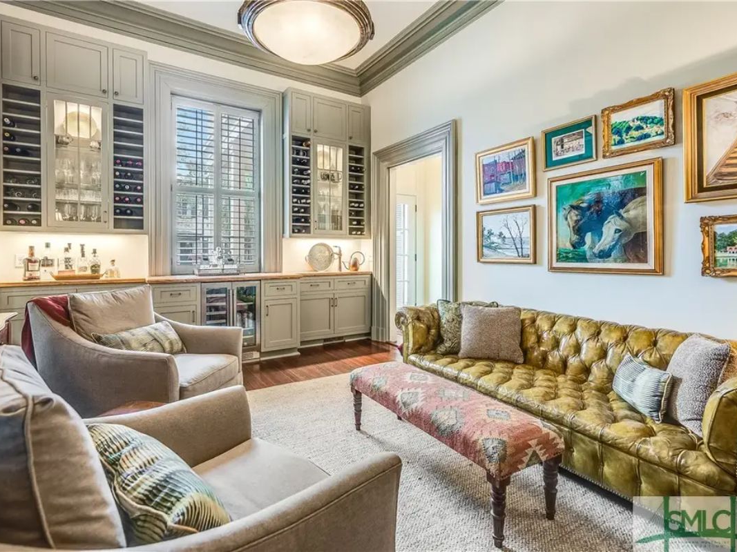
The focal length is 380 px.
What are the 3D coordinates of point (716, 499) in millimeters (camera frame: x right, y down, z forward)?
(1395, 901, 1578)

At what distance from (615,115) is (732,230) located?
1.09 metres

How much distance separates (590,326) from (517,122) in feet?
6.40

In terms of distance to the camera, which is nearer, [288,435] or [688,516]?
[688,516]

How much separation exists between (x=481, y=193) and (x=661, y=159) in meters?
1.50

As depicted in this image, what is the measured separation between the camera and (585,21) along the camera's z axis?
118 inches

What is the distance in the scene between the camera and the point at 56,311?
7.51 ft

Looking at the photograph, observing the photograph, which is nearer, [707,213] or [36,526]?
[36,526]

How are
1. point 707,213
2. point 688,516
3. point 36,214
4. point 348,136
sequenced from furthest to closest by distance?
point 348,136 > point 36,214 > point 707,213 > point 688,516

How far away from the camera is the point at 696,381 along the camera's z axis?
189 centimetres

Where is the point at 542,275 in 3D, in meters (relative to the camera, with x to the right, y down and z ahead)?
(1.52, 0.00, 3.37)

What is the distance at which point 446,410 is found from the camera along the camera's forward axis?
1.97 m

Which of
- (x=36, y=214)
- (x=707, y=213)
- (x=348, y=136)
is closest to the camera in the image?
(x=707, y=213)

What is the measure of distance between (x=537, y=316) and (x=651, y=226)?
3.19 ft

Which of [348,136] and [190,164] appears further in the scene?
[348,136]

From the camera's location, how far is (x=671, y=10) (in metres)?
2.55

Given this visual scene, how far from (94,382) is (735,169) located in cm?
395

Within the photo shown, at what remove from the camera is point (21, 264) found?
3.59 metres

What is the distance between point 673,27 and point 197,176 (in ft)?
15.0

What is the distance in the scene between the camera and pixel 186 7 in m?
3.99

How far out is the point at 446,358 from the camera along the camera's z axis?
3021 millimetres

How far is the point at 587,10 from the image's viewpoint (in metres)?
2.98

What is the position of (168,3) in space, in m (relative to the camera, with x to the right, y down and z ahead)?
(-2.14, -2.93, 3.93)
